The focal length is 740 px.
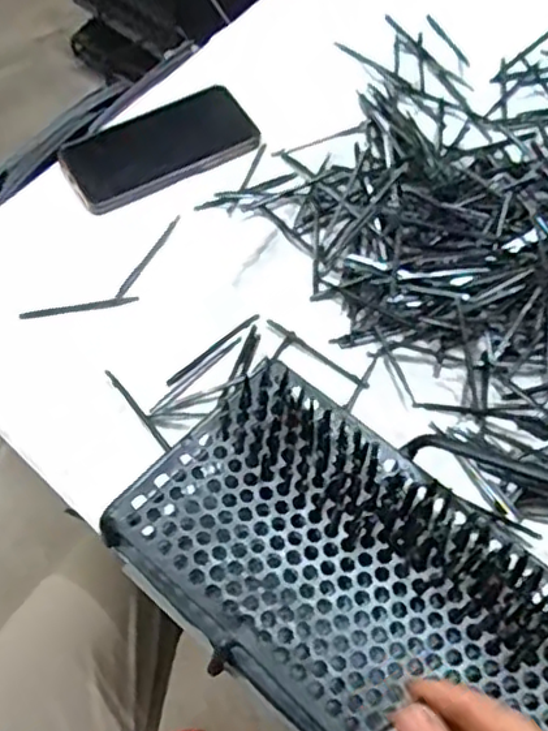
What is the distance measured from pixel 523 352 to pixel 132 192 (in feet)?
1.118

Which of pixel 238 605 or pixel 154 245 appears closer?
pixel 238 605

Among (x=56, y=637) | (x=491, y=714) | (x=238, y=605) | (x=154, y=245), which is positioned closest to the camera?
(x=491, y=714)

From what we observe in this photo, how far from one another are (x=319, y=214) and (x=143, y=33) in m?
1.091

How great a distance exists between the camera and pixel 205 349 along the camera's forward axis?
0.550 metres

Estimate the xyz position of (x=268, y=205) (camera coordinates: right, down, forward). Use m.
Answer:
(-0.005, -0.129, 0.614)

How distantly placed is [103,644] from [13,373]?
21.1cm

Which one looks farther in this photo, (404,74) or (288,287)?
(404,74)

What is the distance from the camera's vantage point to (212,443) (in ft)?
1.376

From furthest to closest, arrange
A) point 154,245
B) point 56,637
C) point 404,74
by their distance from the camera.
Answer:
1. point 404,74
2. point 154,245
3. point 56,637

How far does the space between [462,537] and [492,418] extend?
0.152 m

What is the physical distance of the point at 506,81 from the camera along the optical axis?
2.351ft

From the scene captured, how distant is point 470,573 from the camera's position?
0.385 meters

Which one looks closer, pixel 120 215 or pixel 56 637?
pixel 56 637

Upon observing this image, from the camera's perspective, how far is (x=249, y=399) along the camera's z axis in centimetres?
43.0

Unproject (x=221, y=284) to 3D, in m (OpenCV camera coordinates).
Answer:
(-0.041, -0.062, 0.578)

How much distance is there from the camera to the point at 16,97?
5.045 feet

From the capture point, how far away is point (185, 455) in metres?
0.415

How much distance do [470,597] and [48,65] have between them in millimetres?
1564

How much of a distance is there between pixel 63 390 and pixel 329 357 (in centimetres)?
19.6

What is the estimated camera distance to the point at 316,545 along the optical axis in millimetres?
395

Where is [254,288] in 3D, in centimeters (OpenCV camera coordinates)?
(-1.6, -5.9, 58.0)

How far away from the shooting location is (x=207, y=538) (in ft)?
1.273
